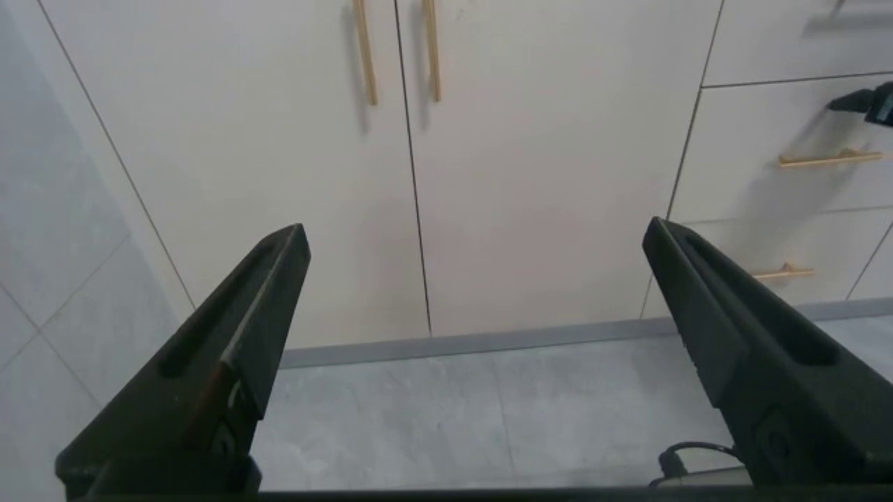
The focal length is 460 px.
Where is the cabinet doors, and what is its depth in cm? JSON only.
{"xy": [544, 154], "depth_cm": 67.4}
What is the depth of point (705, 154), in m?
0.698
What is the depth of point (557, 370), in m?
0.940
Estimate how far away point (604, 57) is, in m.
0.600
